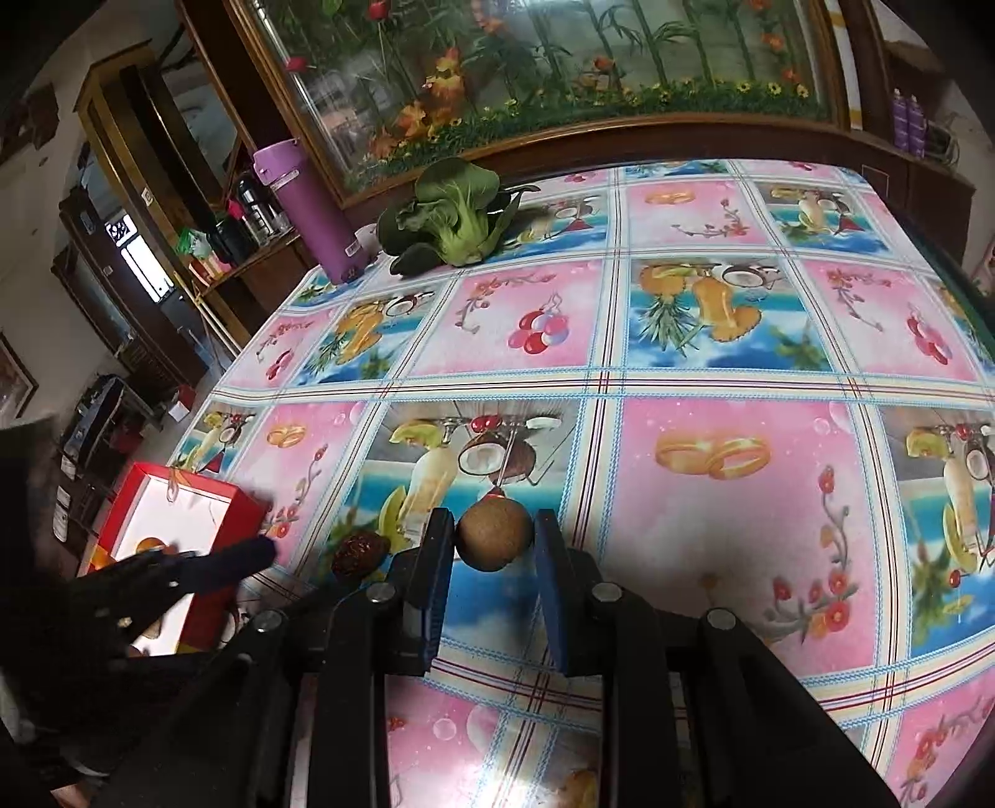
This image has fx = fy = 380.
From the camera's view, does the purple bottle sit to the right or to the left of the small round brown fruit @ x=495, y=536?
Left

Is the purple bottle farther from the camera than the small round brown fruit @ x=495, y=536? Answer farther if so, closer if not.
Farther

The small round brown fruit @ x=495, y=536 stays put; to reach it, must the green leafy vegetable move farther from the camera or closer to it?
Closer

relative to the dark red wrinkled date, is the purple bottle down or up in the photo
Up

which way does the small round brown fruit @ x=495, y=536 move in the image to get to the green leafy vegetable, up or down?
Up

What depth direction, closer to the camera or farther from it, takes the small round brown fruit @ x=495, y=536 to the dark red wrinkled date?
Farther

